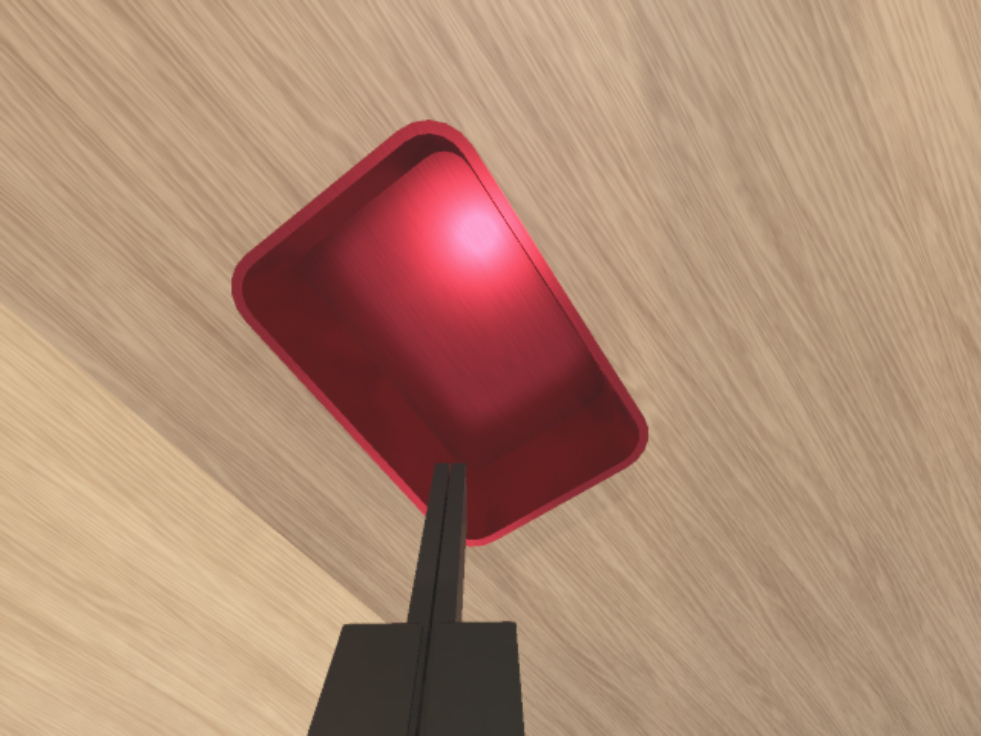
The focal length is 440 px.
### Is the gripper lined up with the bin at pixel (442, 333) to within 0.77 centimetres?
No.

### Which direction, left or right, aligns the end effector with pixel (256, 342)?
Left.

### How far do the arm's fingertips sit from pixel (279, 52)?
25.6 centimetres.

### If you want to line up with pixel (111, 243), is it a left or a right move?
Left.

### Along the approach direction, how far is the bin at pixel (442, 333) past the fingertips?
17.3 centimetres.

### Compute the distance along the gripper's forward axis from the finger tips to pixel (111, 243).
17.7 centimetres.

